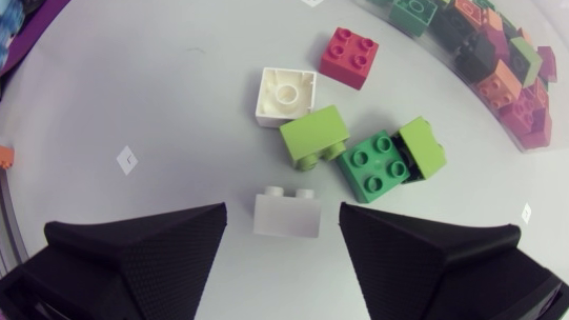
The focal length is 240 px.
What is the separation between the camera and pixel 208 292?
13.4 cm

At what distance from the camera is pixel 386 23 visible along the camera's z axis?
165 mm

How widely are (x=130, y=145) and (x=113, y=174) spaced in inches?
1.09

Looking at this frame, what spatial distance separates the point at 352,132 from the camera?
14.9 centimetres

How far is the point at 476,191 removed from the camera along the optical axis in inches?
5.44

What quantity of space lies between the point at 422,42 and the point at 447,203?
0.128 m

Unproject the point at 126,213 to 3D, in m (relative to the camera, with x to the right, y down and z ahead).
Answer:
(-0.115, 0.040, 0.145)

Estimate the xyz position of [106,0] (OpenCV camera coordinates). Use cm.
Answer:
(-23.3, -20.2, 19.2)

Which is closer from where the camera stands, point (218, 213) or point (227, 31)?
point (218, 213)

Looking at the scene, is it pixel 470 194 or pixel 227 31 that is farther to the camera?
pixel 227 31

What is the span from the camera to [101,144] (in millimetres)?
155

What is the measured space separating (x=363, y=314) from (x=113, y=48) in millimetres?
309

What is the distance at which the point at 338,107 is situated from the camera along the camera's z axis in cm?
15.3

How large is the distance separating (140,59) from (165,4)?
6.8 cm

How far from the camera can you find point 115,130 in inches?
6.17

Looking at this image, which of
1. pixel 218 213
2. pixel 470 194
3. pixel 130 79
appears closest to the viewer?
pixel 218 213

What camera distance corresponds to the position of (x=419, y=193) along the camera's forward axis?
0.461 feet

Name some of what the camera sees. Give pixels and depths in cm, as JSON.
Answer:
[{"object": "small white brick", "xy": [286, 212], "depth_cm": 11.2}, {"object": "square white brick", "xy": [283, 96], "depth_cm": 13.7}, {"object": "green brick", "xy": [379, 166], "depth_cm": 12.6}, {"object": "red brick", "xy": [348, 56], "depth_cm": 13.9}, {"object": "lime brick", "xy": [316, 136], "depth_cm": 11.7}]
